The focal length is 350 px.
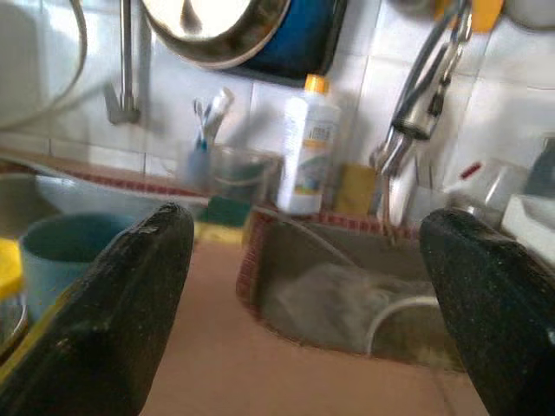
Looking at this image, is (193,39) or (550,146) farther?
(550,146)

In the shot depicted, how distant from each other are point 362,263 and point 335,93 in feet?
1.015

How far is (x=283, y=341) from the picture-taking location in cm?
31.0

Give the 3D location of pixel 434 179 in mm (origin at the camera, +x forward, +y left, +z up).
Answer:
(641, -286, 42)

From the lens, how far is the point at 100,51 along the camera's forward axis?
2.055ft

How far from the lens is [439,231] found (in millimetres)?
91

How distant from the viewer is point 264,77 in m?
0.611

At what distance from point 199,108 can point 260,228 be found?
21.6cm

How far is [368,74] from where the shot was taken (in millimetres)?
619

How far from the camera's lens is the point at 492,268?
2.74 inches

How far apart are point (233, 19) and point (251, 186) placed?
0.253 meters

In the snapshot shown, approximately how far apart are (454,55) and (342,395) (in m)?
0.396

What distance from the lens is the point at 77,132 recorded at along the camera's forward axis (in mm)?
677

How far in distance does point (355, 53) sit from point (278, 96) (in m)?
0.153

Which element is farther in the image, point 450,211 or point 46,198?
point 46,198

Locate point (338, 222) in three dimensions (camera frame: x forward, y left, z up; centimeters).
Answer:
(62.8, -10.8, -3.5)

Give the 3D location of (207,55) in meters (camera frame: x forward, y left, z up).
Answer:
(0.568, 0.115, 0.240)

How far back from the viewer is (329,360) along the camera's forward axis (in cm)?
29.9

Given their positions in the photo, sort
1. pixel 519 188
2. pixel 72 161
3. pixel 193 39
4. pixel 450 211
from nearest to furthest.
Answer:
pixel 450 211 < pixel 193 39 < pixel 519 188 < pixel 72 161

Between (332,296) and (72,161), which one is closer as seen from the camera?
(332,296)

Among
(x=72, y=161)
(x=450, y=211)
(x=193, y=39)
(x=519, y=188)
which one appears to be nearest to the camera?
(x=450, y=211)

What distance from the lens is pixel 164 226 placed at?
82 mm

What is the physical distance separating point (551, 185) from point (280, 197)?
467mm
